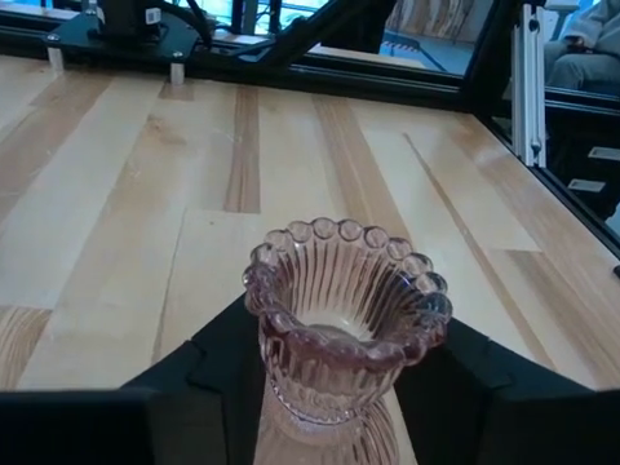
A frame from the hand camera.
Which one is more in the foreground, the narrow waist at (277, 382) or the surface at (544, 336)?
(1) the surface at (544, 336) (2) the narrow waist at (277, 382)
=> 2
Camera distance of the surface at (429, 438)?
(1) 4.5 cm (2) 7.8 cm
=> 2
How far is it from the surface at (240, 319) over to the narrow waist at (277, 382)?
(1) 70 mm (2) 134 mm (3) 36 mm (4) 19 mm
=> 4
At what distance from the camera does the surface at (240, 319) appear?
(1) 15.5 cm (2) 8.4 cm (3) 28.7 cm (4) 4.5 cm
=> 2
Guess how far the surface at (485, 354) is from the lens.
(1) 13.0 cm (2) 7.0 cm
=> 2
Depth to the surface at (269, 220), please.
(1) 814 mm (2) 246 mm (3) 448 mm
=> 2
